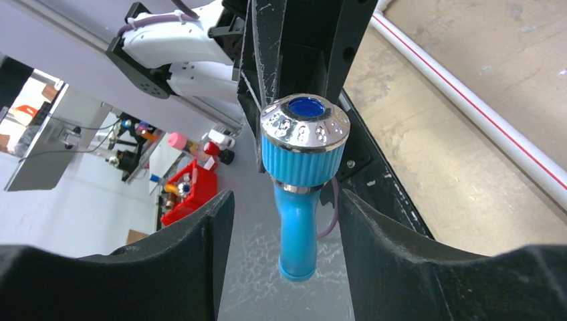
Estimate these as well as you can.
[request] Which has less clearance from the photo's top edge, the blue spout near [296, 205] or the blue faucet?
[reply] the blue faucet
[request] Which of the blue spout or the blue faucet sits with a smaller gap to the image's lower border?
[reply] the blue spout
